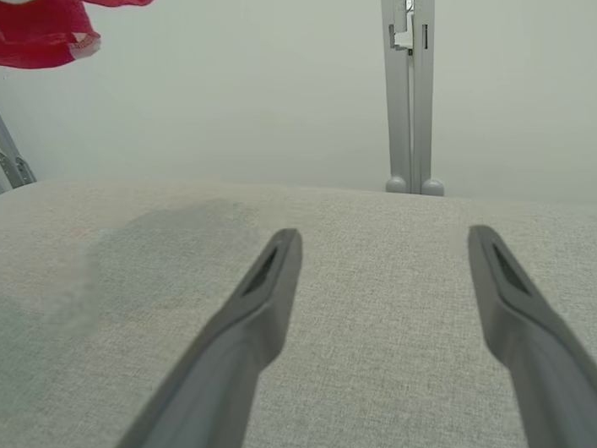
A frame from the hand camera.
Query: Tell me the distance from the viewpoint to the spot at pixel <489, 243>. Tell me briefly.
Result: Somewhere near 0.093 m.
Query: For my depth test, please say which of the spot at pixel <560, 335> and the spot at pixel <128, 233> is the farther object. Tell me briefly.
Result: The spot at pixel <128, 233>, by depth.
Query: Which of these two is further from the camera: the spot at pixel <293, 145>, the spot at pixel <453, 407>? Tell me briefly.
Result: The spot at pixel <293, 145> lies farther out.
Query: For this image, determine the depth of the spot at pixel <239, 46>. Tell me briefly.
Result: That's 0.744 m.
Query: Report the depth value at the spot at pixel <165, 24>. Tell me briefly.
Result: Estimated at 0.782 m.
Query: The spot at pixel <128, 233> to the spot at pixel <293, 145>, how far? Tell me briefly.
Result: ~0.424 m
